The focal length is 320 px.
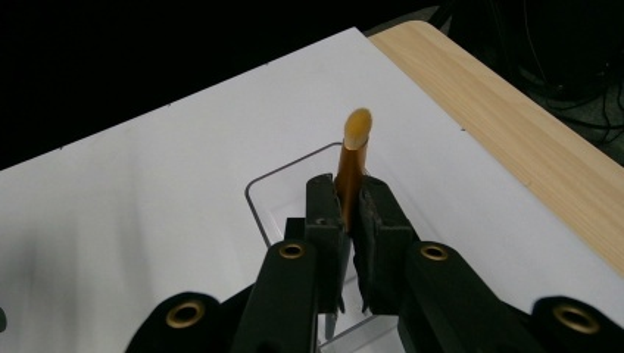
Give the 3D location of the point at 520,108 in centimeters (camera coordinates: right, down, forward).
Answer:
(22.2, -7.3, 33.8)

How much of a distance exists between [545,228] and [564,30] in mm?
1187

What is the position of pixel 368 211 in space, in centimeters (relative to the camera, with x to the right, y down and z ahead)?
(1.5, 0.9, 8.5)

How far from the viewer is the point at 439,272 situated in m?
0.063

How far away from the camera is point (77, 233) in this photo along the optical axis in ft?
0.952

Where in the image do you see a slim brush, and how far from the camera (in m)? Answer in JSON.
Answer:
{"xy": [352, 168], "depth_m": 0.090}

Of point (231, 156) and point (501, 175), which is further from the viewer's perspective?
point (231, 156)

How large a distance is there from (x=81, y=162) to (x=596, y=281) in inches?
18.18

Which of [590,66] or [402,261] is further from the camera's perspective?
[590,66]

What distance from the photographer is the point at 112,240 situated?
0.282 meters

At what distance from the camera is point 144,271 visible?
26.3 cm

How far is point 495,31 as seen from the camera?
3.767 ft

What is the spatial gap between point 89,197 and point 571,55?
143.3 centimetres

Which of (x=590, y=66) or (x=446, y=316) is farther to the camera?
(x=590, y=66)

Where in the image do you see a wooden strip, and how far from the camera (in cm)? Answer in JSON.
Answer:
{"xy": [514, 125], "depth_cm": 32.7}

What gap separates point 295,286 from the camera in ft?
0.198

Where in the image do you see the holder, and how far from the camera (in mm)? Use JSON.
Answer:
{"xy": [253, 199], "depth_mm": 168}

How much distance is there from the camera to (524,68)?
124.2 centimetres

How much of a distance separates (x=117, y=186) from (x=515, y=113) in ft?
1.361

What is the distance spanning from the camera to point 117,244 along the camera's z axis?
0.280 m
